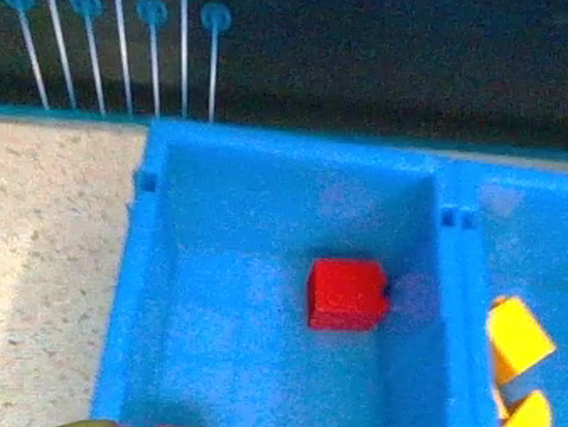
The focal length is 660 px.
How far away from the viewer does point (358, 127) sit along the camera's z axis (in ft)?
1.588

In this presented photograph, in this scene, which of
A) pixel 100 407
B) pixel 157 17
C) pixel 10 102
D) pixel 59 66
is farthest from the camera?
pixel 10 102

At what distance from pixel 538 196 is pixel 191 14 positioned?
0.225 metres

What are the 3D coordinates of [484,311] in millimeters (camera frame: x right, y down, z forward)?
(92, 45, 291)

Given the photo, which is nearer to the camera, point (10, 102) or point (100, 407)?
point (100, 407)

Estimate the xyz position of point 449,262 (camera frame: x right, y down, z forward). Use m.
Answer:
(0.078, 0.023, 0.303)

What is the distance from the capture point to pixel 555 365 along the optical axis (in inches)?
15.72

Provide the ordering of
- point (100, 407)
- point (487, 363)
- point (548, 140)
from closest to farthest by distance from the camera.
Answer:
point (100, 407), point (487, 363), point (548, 140)

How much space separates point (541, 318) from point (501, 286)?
34mm

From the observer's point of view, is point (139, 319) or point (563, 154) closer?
point (139, 319)

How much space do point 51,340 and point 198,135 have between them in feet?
0.491

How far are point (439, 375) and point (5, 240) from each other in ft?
0.872

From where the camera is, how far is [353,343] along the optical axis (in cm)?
39.2

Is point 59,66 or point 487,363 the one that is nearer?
point 487,363

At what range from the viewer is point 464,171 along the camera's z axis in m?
0.329

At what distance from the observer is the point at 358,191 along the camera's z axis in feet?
1.120

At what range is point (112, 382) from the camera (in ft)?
0.848

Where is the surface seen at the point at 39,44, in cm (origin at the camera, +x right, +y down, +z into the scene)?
(-14.9, -10.4, 41.9)

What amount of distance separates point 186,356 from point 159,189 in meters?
0.117

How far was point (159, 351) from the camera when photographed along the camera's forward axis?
1.182 ft

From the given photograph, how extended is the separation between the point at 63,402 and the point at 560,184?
28.8 centimetres

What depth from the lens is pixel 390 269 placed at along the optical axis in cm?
38.8

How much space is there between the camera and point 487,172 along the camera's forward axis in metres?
0.331
